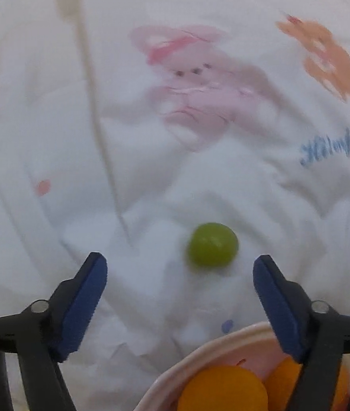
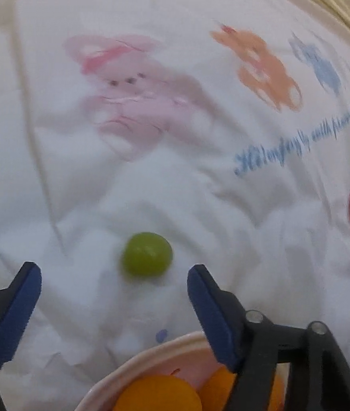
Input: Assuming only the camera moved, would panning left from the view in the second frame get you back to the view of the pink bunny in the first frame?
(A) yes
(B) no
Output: A
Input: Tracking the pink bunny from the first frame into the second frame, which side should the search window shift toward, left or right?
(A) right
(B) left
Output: B
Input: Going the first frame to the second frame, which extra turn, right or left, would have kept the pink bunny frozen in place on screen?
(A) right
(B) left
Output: B
